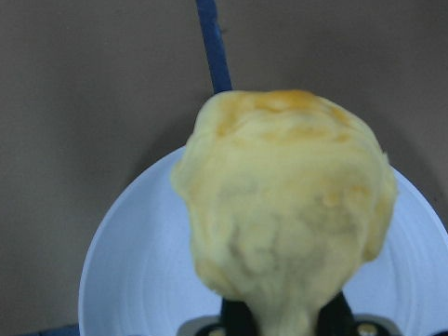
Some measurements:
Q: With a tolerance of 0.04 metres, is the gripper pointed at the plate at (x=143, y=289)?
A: No.
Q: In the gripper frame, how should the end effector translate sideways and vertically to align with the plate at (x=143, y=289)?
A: It's 0.070 metres to the left and 0.035 metres down.
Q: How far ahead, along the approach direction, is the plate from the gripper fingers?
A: 0.078 metres in the pointing direction.
